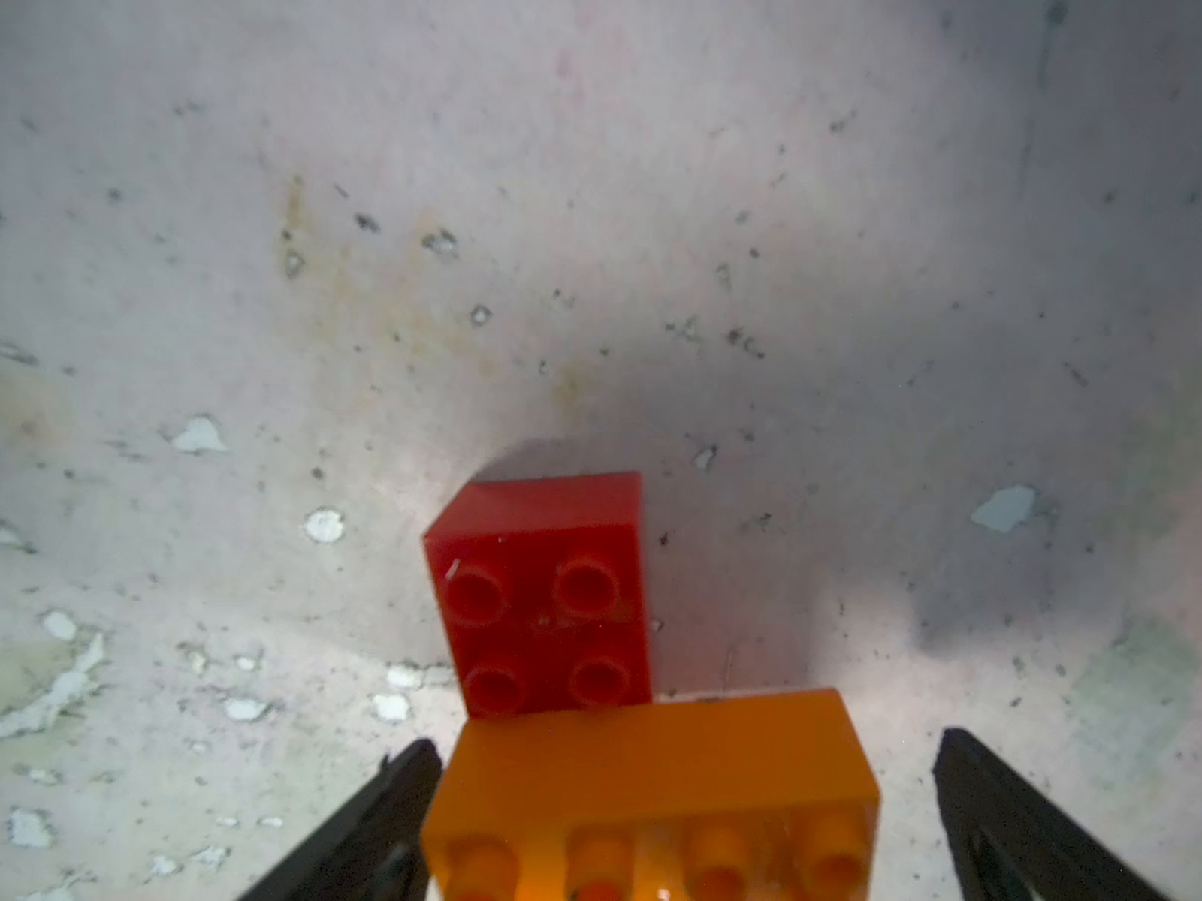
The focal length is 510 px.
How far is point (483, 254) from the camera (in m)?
0.080
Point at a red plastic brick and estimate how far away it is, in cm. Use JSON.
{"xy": [532, 549], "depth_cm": 7.4}
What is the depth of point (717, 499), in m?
0.095
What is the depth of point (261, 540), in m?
0.095
